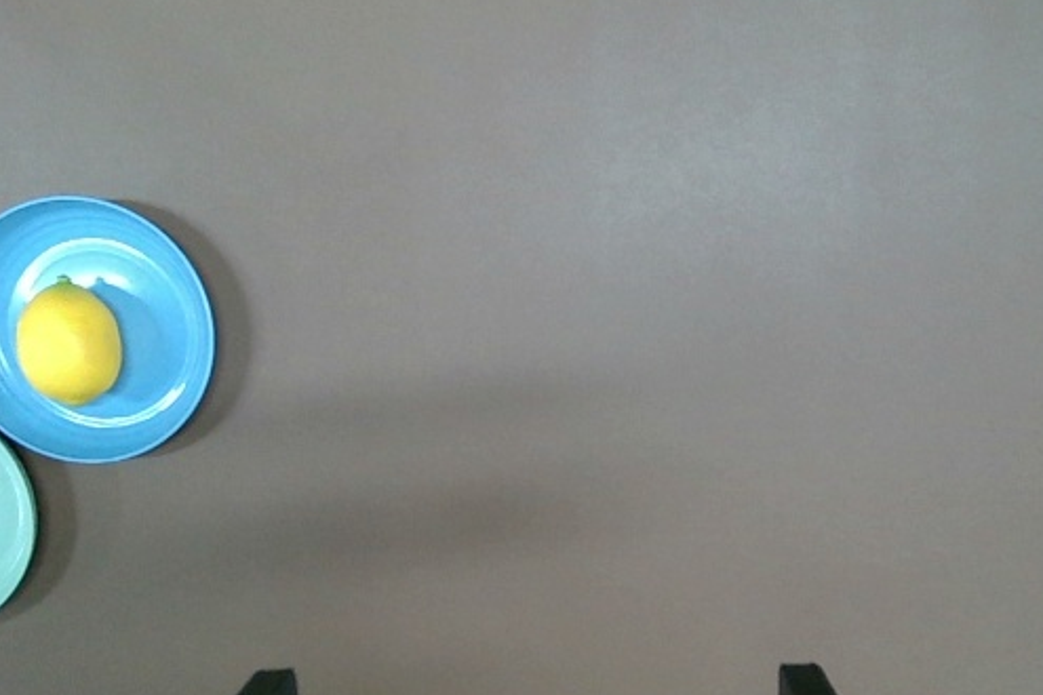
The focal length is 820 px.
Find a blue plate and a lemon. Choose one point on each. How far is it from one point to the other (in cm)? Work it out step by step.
Blue plate: pixel (114, 251), depth: about 60.3 cm
Lemon: pixel (68, 340), depth: about 56.5 cm
Gap in the image plane: about 6.9 cm
Depth gap = 60.3 - 56.5 = 3.8 cm
Distance = sqrt(gap in the image plane^2 + depth gap^2) = sqrt(6.9^2 + 3.8^2) = 7.9 cm
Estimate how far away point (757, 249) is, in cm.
60.5
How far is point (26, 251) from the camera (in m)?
0.601
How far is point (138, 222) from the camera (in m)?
0.591
